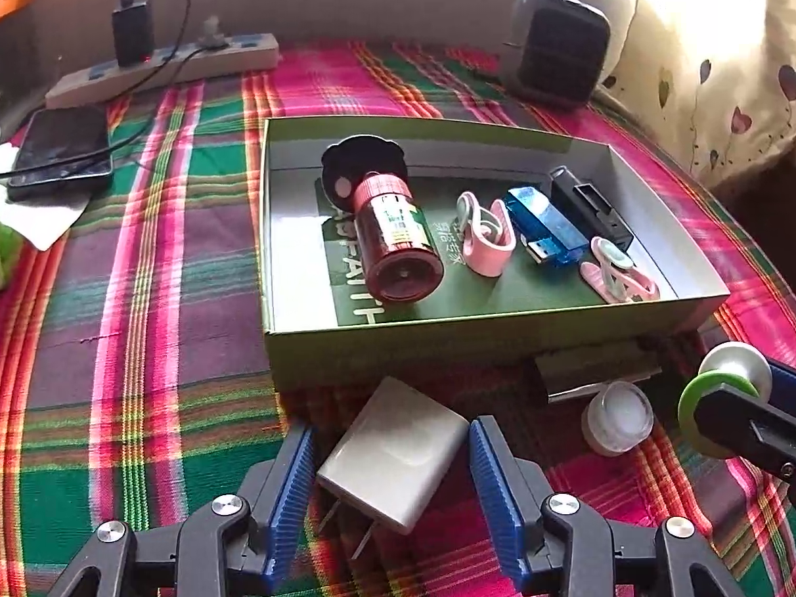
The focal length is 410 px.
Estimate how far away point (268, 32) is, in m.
0.41
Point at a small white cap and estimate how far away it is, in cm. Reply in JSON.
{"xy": [619, 418], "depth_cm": 13.3}
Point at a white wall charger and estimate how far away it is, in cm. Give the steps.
Position in the image: (395, 469)
Edge pixels: (335, 444), (429, 502)
Size in the image = √((429 − 335)² + (502 − 444)²) = 110 px
True size ≈ 3.2 cm
Distance from the camera = focal length × true size ÷ size in the image = 410 × 3.2 ÷ 110 = 11.9 cm
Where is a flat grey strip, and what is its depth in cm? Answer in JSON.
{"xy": [596, 369], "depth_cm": 15.5}
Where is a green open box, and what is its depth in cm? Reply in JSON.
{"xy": [287, 335], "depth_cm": 11.3}
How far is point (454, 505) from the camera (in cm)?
12.5
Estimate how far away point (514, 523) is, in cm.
7.4
